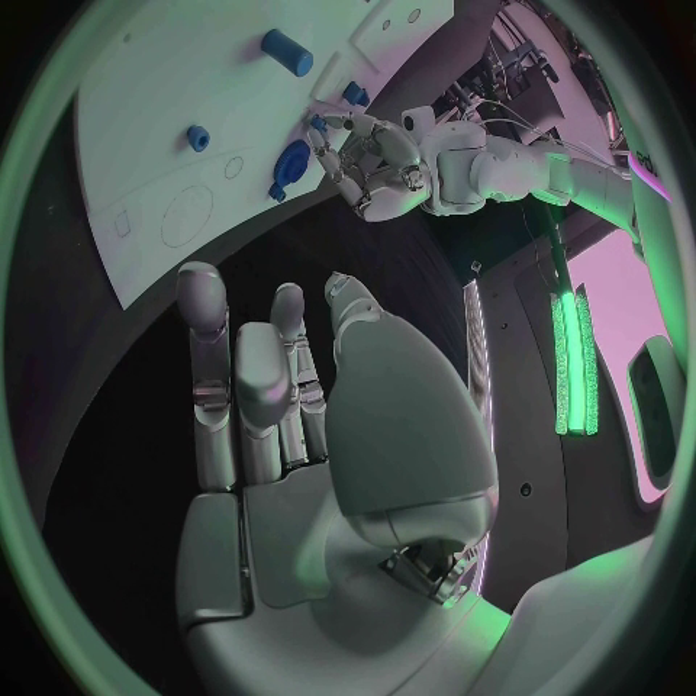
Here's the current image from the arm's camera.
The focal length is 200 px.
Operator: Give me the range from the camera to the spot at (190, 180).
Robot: 0.118m.
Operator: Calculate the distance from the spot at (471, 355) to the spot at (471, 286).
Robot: 0.999m.
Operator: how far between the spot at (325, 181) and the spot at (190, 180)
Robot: 0.366m.
